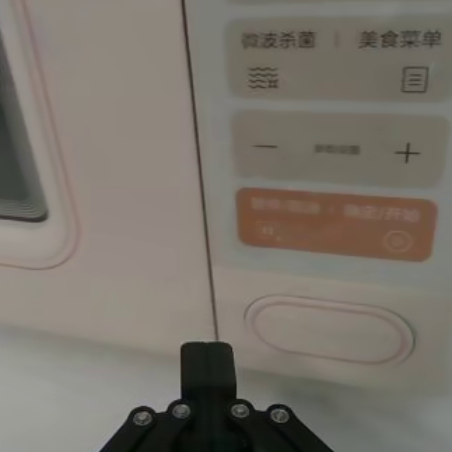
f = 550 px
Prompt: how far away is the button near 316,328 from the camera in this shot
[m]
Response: 0.192 meters

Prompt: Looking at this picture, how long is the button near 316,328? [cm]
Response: 5.7 centimeters

